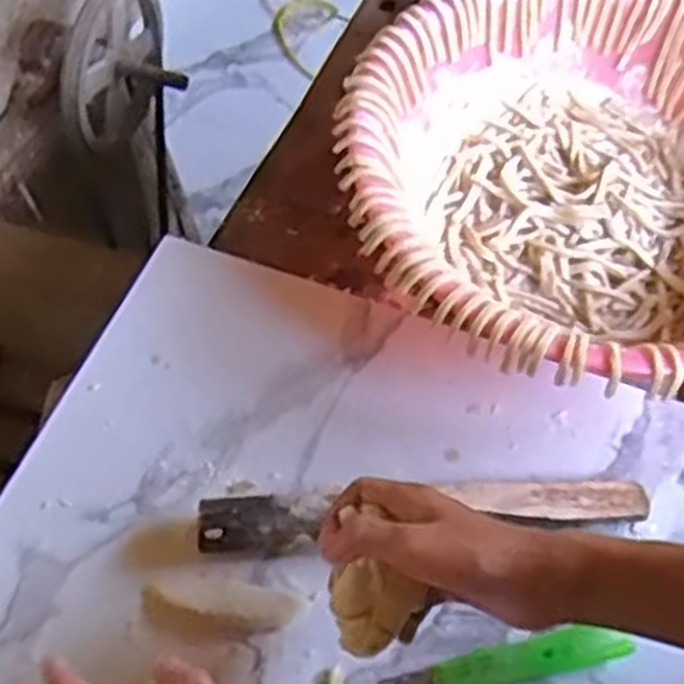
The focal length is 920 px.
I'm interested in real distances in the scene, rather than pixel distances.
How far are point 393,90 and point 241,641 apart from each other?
0.420 metres

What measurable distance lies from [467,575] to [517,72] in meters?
0.540

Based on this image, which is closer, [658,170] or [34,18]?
[658,170]

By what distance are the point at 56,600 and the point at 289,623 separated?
0.479ft

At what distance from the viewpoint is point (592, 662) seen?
0.622 metres

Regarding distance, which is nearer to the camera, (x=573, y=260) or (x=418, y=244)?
(x=418, y=244)

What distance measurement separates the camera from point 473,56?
2.683ft

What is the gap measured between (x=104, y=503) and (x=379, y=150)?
1.034 ft

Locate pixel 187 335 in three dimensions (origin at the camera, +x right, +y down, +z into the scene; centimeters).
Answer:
(-11.2, -0.8, 73.8)

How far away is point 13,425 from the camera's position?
114.3 centimetres

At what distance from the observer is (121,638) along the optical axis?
25.25 inches

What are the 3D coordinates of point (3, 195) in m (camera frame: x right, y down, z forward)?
(-0.363, -0.167, 1.091)

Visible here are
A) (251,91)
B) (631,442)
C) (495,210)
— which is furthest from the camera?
(251,91)

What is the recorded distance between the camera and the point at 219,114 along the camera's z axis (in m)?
1.913

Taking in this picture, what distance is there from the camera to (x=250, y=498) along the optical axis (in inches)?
25.78

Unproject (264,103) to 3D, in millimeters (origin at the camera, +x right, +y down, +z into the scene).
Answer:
(-158, -507, 1963)

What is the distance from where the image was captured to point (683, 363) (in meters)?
0.615

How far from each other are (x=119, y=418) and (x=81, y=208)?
0.497m

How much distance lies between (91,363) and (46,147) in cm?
44.9

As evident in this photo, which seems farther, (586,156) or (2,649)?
(586,156)

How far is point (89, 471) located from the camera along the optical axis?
0.693 metres

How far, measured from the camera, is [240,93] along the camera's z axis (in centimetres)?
197.1

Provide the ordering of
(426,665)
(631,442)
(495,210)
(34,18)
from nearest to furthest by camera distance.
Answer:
1. (426,665)
2. (631,442)
3. (495,210)
4. (34,18)
